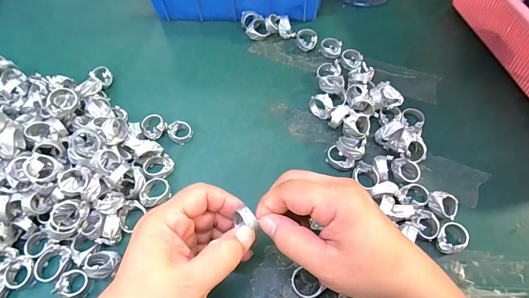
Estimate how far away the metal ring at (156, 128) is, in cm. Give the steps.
Opposite edges: (140, 126), (166, 126)
True size ≈ 2.9 cm
Size in pixels = 166 - 140 = 26 px
Focal length ≈ 310 px
Depth = focal length × true size / size in pixels = 310 × 2.9 / 26 = 34.6 cm
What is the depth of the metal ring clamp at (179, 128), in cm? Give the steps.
Opposite edges: (166, 131), (193, 131)
True size ≈ 2.9 cm
Size in pixels = 193 - 166 = 27 px
Depth = focal length × true size / size in pixels = 310 × 2.9 / 27 = 33.3 cm
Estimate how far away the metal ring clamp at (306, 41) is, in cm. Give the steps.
Opposite edges: (306, 28), (306, 52)
True size ≈ 3.0 cm
Size in pixels = 52 - 28 = 24 px
Depth = focal length × true size / size in pixels = 310 × 3.0 / 24 = 38.8 cm
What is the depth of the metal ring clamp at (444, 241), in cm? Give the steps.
Opposite edges: (436, 238), (469, 238)
True size ≈ 3.0 cm
Size in pixels = 469 - 436 = 33 px
Depth = focal length × true size / size in pixels = 310 × 3.0 / 33 = 28.2 cm
